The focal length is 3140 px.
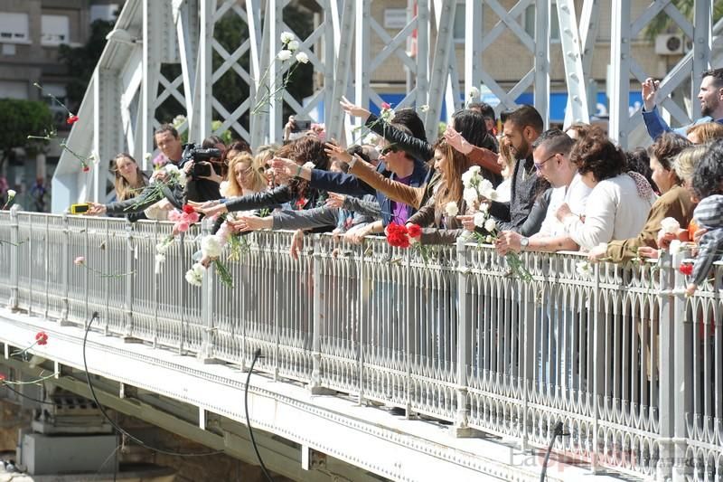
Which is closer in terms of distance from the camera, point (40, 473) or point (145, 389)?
point (145, 389)

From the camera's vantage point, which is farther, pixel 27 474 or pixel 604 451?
pixel 27 474

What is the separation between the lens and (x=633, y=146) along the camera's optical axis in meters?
27.3

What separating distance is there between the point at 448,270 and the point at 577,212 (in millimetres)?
1593

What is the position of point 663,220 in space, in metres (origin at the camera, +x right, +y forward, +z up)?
(1.23, 12.83, 0.08)

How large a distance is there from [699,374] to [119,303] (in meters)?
15.8

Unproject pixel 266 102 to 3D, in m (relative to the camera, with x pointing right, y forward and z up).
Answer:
(-0.65, 21.36, 0.94)

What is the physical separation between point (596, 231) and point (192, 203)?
6.10 meters

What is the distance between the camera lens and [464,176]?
49.4 ft

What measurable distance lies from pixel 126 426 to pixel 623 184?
26.9 meters

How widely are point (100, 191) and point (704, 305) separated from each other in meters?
31.6

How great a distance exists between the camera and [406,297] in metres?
17.7

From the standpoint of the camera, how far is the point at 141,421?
4200cm

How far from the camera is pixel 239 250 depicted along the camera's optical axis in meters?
22.2

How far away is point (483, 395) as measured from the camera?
16.0 m

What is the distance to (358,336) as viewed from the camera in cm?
1898

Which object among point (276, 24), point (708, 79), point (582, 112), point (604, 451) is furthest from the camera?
point (276, 24)

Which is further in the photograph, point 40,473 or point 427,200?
point 40,473

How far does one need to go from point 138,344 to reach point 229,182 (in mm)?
5053

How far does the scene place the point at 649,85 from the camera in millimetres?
17777

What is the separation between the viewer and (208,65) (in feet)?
128

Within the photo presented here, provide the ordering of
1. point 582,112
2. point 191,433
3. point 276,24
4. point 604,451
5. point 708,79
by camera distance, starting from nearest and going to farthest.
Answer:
point 604,451
point 708,79
point 582,112
point 191,433
point 276,24

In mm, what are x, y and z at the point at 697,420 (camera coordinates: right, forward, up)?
(1361, 12741, -729)
